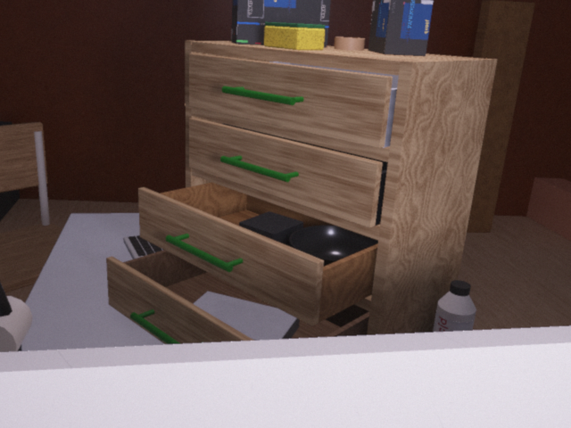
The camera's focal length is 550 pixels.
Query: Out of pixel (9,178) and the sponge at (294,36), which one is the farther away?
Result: pixel (9,178)
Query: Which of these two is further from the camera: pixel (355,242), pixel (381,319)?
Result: pixel (355,242)
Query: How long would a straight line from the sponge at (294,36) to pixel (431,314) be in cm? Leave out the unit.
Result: 50
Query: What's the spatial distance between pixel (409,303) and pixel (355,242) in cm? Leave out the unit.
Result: 13
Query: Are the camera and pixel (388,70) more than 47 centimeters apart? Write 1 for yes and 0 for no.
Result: 1
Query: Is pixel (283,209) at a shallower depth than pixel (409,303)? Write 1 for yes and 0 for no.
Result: 0
